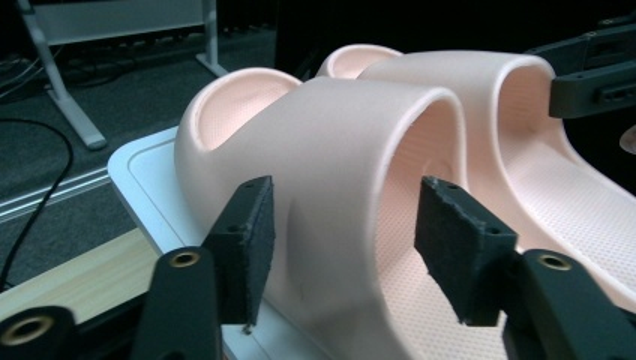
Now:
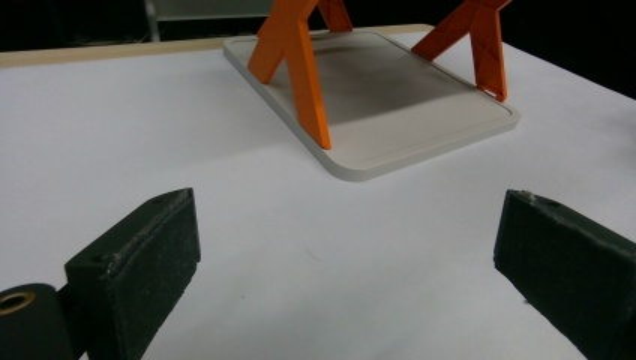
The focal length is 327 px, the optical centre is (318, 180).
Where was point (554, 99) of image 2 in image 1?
hidden
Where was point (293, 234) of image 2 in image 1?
out of view
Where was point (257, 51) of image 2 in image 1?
out of view
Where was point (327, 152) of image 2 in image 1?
out of view
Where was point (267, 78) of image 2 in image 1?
out of view
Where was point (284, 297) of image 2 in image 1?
out of view
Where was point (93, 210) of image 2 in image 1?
out of view
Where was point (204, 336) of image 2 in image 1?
out of view
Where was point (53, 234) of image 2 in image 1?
out of view
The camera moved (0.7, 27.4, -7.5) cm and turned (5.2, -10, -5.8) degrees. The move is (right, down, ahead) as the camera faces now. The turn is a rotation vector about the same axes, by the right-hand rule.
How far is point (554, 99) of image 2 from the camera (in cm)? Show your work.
Same point in image 1: hidden, so can't triangulate
Depth ≈ 41.4 cm
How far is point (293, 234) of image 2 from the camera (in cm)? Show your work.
Same point in image 1: out of view, so can't triangulate
Depth ≈ 19.8 cm
